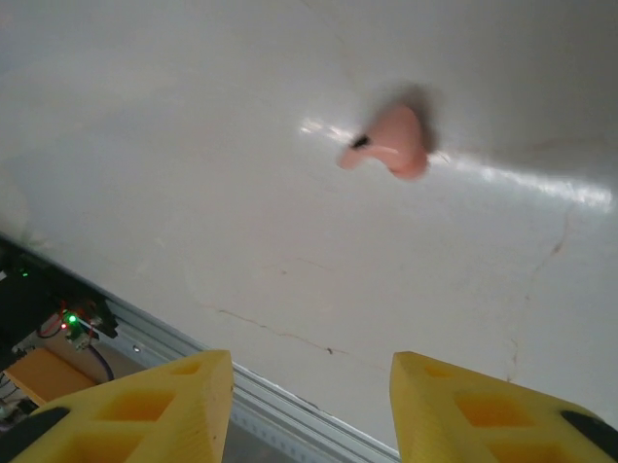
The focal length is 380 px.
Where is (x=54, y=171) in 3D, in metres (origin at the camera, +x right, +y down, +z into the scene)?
(-0.173, -0.041, 0.255)

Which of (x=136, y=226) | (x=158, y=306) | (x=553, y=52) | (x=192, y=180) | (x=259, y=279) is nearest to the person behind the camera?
(x=553, y=52)

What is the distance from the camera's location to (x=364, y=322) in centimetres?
18.4

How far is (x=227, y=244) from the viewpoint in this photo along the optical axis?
203 millimetres

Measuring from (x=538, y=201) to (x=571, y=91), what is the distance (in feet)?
0.10

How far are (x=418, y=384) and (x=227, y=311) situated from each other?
19.5cm

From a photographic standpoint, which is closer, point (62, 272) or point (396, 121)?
point (396, 121)

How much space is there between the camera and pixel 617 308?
0.12 metres

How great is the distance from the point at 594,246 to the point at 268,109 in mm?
112

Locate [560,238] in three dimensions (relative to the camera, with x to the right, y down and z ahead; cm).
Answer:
(7.5, 0.2, 11.3)

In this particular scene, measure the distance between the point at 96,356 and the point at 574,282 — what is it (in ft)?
1.78

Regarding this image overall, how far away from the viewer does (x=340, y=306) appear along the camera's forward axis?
0.612 feet

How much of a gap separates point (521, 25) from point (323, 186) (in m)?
0.08

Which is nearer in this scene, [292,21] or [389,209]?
[292,21]

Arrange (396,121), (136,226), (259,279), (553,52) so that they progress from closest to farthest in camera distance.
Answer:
(553,52)
(396,121)
(259,279)
(136,226)

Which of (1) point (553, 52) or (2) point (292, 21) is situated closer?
(1) point (553, 52)

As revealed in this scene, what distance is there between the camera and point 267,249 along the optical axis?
0.19 metres

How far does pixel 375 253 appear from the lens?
15.4 cm

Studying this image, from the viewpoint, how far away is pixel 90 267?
0.34 metres

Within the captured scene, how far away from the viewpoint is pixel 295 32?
115mm

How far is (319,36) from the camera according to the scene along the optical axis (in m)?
0.11

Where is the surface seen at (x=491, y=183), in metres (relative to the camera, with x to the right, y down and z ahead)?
(0.054, -0.014, 0.113)

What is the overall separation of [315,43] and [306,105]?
2.1 cm
